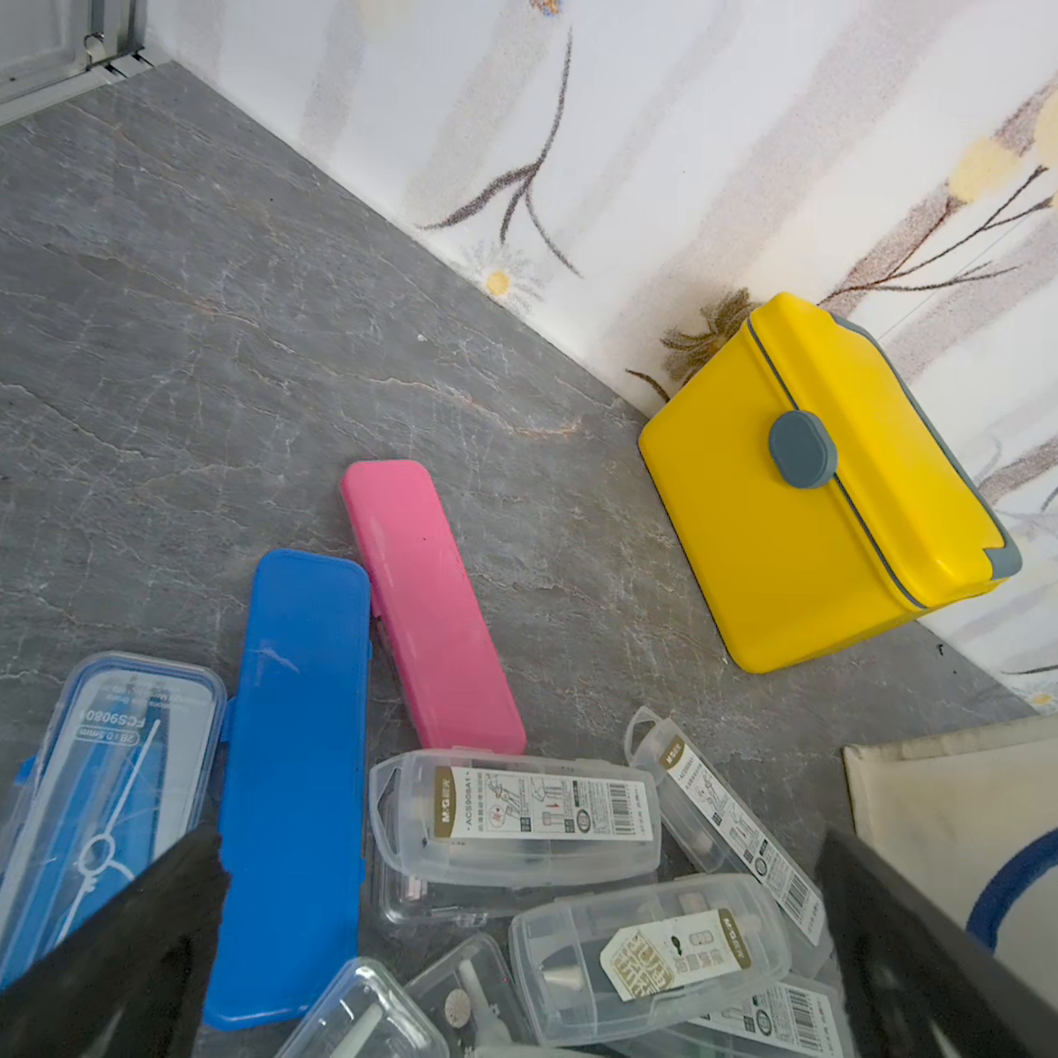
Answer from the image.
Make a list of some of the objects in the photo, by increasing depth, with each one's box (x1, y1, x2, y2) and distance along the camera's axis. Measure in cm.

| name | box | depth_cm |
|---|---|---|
| clear plastic case | [406, 934, 535, 1058] | 20.8 |
| blue pencil case | [204, 550, 370, 1029] | 21.1 |
| clear plastic case | [510, 875, 792, 1047] | 21.6 |
| clear plastic case | [369, 842, 656, 929] | 21.8 |
| clear plastic case | [368, 749, 661, 889] | 21.8 |
| pink pencil case | [341, 460, 526, 755] | 27.0 |
| clear plastic case | [624, 707, 833, 977] | 30.2 |
| yellow box | [639, 294, 1021, 673] | 36.2 |

